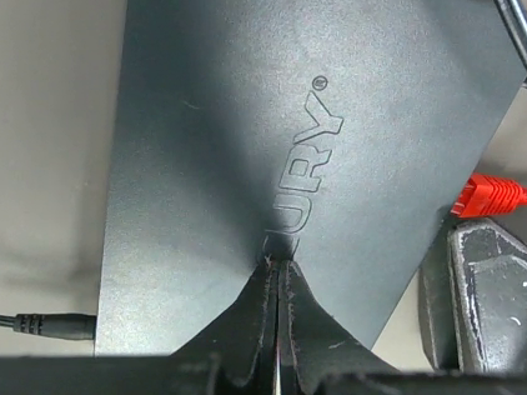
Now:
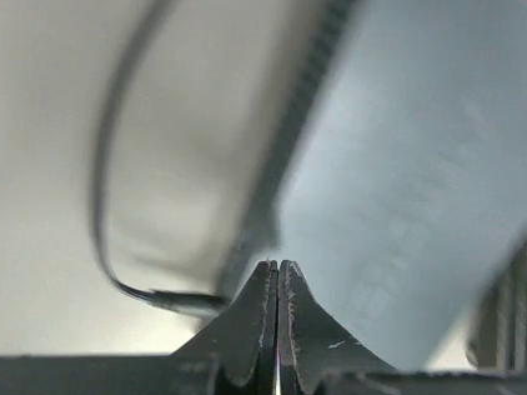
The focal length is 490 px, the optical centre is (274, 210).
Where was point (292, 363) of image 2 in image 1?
on the gripper
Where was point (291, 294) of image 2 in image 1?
on the gripper
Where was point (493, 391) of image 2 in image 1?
on the gripper
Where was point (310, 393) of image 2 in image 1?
on the gripper
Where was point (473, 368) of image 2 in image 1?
on the gripper
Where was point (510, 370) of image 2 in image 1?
on the gripper
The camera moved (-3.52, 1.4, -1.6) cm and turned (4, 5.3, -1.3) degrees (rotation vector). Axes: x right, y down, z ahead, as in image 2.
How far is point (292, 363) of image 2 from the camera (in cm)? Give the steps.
Match in image 1: it moves with the camera, so can't triangulate
Depth by eye ≈ 7.6 cm
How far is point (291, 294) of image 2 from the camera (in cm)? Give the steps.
Match in image 1: it moves with the camera, so can't triangulate
Depth by eye ≈ 11.5 cm
